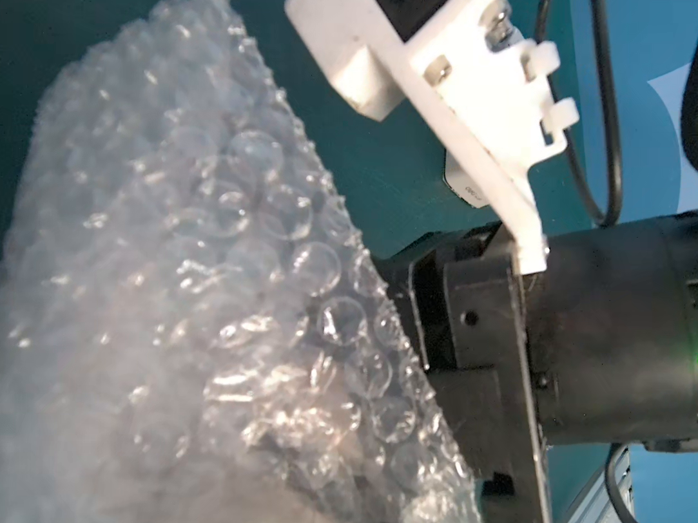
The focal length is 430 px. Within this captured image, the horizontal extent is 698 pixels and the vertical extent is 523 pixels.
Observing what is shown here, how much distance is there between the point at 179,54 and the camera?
8.7 centimetres

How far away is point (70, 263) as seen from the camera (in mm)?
79

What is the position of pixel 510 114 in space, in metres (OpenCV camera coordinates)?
(0.038, -0.032, 0.099)

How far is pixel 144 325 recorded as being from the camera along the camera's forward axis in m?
0.079

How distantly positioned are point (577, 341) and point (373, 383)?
48 mm

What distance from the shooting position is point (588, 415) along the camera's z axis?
9.1 cm

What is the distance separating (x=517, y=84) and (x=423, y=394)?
70mm

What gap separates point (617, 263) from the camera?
0.314ft

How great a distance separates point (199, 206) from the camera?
0.081m

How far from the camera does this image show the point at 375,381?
3.39 inches

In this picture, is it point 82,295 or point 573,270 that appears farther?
point 573,270

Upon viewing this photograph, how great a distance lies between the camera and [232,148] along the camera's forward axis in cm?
8.6

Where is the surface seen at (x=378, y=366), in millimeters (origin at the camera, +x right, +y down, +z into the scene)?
(6, 20, 87)

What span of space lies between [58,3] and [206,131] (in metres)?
0.125

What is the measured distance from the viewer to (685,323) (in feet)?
0.273

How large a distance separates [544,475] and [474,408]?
24 millimetres

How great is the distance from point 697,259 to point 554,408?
0.046m

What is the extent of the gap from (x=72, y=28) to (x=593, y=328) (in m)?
0.191

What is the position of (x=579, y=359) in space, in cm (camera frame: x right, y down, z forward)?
(5.2, 2.1, 9.0)
